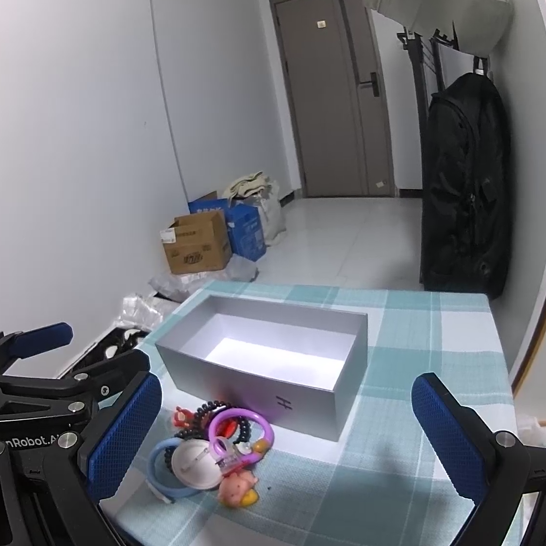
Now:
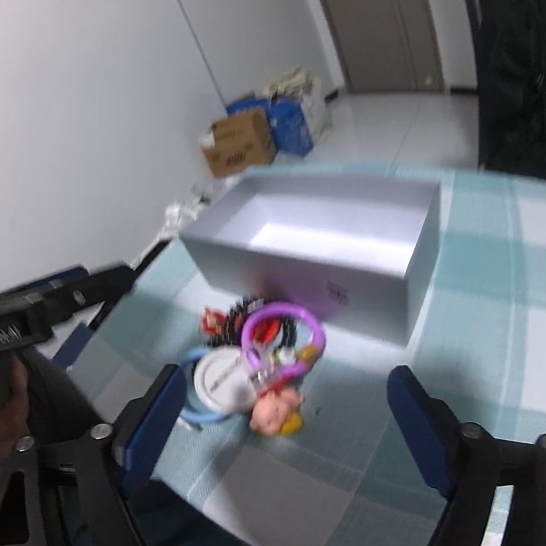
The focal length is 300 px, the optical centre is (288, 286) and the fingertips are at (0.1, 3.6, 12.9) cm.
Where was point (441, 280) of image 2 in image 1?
[368, 388]
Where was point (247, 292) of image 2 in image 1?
[211, 398]
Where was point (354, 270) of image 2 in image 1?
[295, 385]
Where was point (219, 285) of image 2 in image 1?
[186, 387]
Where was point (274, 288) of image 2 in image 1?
[233, 396]
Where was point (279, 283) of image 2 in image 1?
[237, 392]
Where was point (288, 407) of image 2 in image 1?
[246, 485]
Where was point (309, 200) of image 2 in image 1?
[262, 323]
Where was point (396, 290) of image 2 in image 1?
[327, 400]
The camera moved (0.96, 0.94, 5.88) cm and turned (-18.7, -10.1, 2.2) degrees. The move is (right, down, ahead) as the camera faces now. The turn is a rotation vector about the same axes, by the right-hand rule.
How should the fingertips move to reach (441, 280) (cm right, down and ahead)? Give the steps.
Match in image 1: (368, 388)
Lens distortion: too large to triangulate
Estimated depth: about 20.0 cm
Right of the camera: about 11.3 cm
Down from the camera: about -0.5 cm
Offset = (right, down, depth) - fingertips = (11.3, -0.5, 20.0) - (0.1, 3.6, 12.9) = (11.2, -4.1, 7.1) cm
Would the fingertips close on that exact spot? no
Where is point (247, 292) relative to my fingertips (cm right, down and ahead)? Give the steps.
Match in image 1: (211, 398)
Lens distortion: too large to triangulate
Estimated depth: about 23.4 cm
Right of the camera = (x - centre x) * depth / focal length = (247 - 288) * 23.4 / 300 = -3.2 cm
Down from the camera = (y - centre y) * depth / focal length = (292 - 286) * 23.4 / 300 = 0.5 cm
Offset = (right, down, depth) - fingertips = (-3.2, 0.5, 23.4) - (0.1, 3.6, 12.9) = (-3.3, -3.1, 10.5) cm
Would the fingertips close on that exact spot? no
